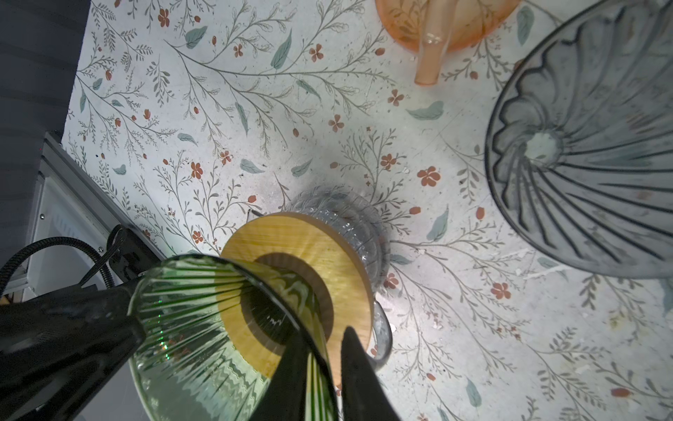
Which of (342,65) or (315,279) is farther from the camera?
(342,65)

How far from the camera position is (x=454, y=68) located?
18.4 centimetres

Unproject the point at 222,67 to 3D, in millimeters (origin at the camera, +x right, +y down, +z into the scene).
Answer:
(-109, -137, 253)

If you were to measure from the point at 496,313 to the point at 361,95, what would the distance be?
8.19 inches

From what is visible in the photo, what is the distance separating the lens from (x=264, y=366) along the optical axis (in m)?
0.138

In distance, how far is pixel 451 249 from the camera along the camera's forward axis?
0.202 meters

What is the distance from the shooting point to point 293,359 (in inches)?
2.92

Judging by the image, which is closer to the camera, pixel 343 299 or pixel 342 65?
pixel 343 299

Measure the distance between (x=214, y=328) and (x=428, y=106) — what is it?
0.211m

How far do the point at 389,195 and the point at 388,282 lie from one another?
7.8 cm

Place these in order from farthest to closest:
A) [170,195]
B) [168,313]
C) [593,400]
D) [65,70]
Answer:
[65,70] > [170,195] > [593,400] > [168,313]

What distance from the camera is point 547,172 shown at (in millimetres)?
169

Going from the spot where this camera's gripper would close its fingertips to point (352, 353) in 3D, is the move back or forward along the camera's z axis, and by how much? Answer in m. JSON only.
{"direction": "back", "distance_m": 0.017}

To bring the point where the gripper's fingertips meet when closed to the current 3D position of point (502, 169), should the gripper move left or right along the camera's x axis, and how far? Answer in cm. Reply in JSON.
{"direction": "right", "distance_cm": 9.0}

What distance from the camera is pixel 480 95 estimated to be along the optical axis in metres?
0.181

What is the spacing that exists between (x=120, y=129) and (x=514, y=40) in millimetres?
438

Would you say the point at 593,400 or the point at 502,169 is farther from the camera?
the point at 593,400

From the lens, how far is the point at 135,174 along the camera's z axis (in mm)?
320

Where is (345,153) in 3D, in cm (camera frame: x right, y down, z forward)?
(1.9, -4.6, 22.1)

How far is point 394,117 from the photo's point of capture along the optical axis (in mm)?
203

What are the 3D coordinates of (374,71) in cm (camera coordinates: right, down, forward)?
(4.3, -10.8, 20.3)

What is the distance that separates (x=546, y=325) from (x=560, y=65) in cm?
17.9

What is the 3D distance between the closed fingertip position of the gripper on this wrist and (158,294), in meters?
0.072

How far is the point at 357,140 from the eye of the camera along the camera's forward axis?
216mm

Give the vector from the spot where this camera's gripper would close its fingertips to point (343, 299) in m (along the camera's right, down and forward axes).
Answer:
(0.011, -0.005, 0.029)

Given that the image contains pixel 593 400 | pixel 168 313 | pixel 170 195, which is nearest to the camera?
pixel 168 313

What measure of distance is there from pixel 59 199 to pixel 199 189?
0.996ft
